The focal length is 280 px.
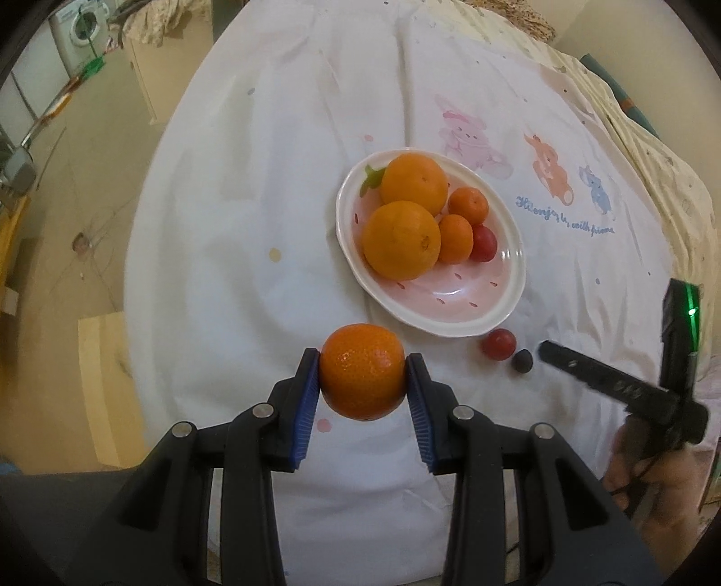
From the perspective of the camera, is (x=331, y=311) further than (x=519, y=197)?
No

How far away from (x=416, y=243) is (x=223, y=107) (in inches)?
9.34

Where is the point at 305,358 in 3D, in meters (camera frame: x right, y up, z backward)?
(-0.023, -0.028, -0.109)

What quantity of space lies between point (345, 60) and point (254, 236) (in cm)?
31.2

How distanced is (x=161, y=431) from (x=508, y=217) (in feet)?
1.26

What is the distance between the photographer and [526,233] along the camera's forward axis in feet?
0.95

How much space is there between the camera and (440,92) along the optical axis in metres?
0.33

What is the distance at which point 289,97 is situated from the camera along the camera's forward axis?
0.775ft

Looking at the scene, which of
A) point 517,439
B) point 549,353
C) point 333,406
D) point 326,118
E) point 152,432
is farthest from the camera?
point 326,118

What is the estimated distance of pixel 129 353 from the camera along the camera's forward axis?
16.6 centimetres

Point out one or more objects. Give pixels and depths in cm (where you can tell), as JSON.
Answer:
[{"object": "pink plate", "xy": [455, 322], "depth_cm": 21.9}, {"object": "floor", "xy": [59, 216]}, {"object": "round table", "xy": [216, 252], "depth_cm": 17.3}, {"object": "red tomato", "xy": [483, 237], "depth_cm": 24.9}]

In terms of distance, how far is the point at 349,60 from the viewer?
0.972 ft

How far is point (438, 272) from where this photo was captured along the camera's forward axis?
251mm

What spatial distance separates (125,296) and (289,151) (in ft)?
0.66

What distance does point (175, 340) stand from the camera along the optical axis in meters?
0.16

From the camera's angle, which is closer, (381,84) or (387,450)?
(387,450)

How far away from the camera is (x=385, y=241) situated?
194 mm

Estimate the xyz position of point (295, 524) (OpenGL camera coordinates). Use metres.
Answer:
(-0.048, -0.170, -0.143)
